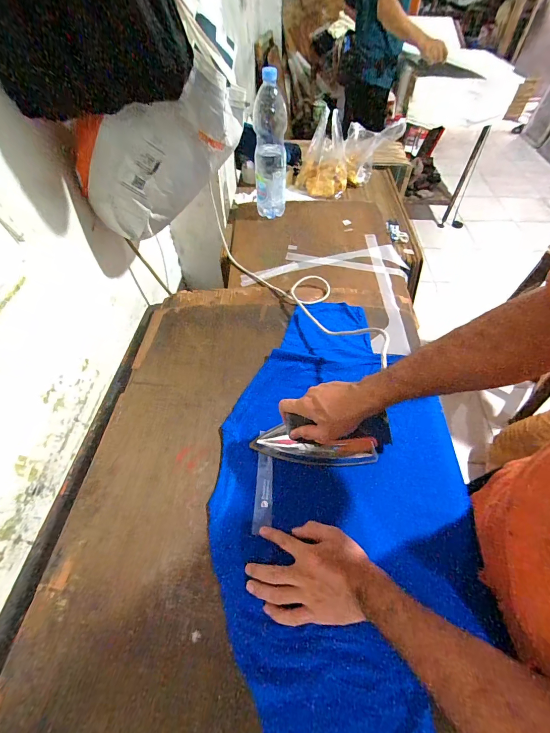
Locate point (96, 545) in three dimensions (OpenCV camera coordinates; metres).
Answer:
(-0.259, 0.260, 0.475)

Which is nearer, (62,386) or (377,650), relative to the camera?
(377,650)

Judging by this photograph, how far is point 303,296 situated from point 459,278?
184.0cm

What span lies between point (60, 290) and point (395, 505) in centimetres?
65.3

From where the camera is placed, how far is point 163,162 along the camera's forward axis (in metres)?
0.533

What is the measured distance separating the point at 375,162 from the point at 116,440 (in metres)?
1.321

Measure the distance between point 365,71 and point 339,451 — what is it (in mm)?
2316

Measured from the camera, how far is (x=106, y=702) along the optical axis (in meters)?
0.377

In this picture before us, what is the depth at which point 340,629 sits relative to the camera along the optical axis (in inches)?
15.98

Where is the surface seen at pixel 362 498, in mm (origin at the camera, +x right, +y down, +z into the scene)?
(139, 210, 514)

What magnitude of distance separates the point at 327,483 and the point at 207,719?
310 millimetres

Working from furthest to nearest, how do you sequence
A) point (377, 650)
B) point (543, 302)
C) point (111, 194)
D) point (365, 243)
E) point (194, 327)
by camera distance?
point (365, 243) > point (194, 327) > point (111, 194) > point (377, 650) > point (543, 302)

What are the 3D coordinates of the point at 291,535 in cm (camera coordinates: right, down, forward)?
(2.4, 24.2, 46.4)

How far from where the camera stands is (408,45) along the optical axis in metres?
1.650

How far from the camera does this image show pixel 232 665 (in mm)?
392

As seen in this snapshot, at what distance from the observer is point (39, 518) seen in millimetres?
525

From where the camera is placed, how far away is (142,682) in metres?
0.385

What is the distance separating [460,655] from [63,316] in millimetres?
691

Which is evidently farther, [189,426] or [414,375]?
[189,426]

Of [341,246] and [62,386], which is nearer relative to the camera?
[62,386]

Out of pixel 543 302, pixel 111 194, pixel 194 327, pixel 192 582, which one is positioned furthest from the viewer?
pixel 194 327

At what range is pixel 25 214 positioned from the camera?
0.471 m

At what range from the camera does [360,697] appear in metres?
0.371
